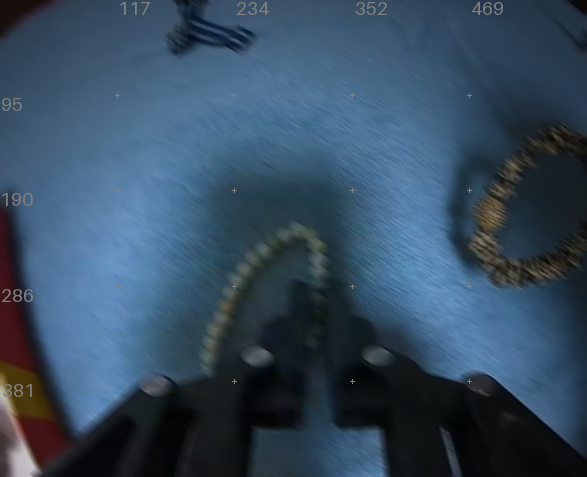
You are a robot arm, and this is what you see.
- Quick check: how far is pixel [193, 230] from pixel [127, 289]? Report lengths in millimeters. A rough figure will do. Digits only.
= 42
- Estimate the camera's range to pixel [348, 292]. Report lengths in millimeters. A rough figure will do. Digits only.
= 130
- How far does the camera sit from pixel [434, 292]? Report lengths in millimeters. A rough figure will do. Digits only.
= 127
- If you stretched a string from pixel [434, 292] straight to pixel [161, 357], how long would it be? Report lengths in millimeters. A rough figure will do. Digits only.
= 116
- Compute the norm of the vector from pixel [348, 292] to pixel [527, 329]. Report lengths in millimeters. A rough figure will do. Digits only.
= 83
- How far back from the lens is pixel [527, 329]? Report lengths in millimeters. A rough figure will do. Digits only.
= 114
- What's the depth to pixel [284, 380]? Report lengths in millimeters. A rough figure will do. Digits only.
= 78
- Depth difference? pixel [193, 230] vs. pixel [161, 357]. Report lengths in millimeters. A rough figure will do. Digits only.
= 23
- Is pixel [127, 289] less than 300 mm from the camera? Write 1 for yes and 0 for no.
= 1
